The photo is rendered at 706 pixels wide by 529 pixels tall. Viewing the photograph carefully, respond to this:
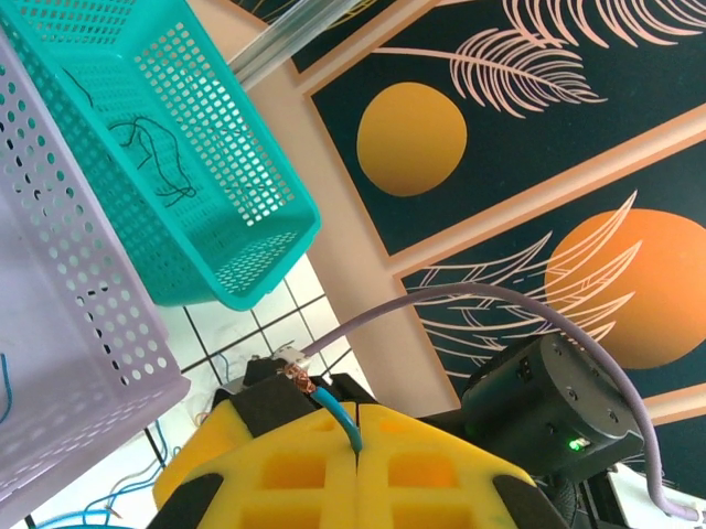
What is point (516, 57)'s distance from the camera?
0.62 m

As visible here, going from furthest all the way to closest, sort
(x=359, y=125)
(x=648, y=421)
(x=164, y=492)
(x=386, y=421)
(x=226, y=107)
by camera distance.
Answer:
(x=359, y=125) > (x=226, y=107) > (x=648, y=421) > (x=164, y=492) > (x=386, y=421)

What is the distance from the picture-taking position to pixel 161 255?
38.5cm

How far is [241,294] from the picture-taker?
0.40m

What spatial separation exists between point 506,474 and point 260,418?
0.12 m

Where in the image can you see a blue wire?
[343, 417]

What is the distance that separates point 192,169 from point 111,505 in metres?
0.39

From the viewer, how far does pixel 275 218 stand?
0.59m

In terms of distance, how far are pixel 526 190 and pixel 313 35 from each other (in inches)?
16.82

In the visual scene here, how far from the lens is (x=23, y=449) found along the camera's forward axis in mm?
295

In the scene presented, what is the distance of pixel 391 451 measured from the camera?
0.235 ft

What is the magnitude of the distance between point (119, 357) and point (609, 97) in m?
0.66

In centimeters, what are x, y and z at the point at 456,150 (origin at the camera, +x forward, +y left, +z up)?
(67.6, -16.3, 18.1)

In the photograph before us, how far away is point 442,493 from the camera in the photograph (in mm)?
61

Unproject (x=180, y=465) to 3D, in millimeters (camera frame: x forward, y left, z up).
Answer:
(157, 62, -72)

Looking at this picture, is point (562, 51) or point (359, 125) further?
point (359, 125)

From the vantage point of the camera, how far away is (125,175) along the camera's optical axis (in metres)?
0.34

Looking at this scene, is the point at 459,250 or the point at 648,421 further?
the point at 459,250
